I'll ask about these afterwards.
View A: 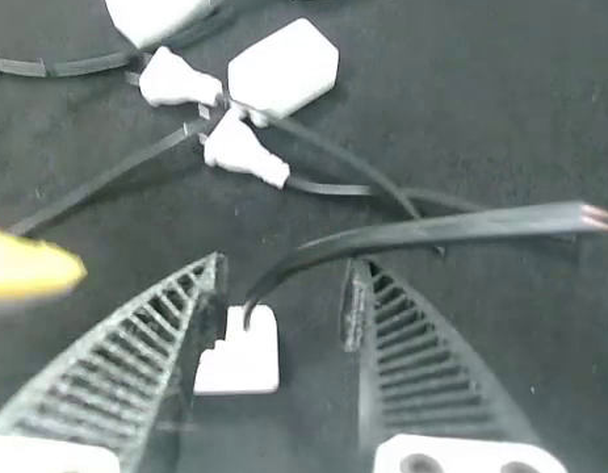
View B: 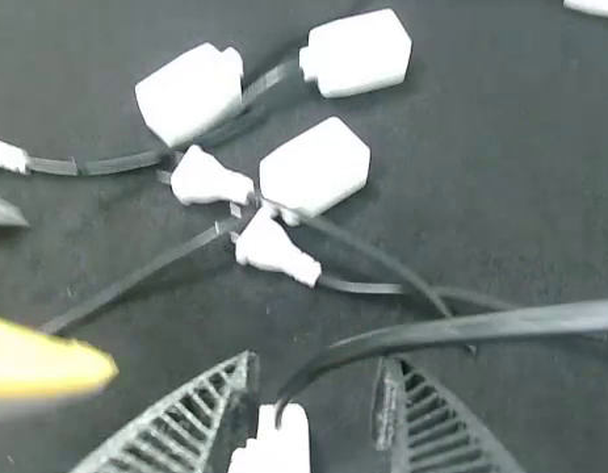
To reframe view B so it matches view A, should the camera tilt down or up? down
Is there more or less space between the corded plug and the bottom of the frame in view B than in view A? less
